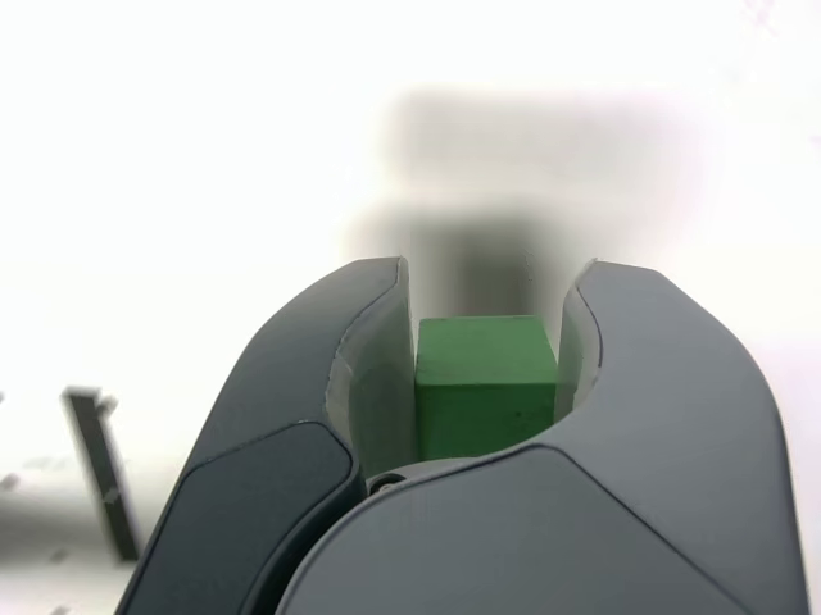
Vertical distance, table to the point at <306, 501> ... 0.172 m.
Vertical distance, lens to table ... 0.218 m.
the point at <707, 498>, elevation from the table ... 0.178 m.
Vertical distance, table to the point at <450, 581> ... 0.186 m.
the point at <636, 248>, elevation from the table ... 0.000 m.
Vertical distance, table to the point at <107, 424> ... 0.000 m.
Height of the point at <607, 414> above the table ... 0.165 m.
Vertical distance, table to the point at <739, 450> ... 0.171 m.
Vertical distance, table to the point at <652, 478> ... 0.175 m.
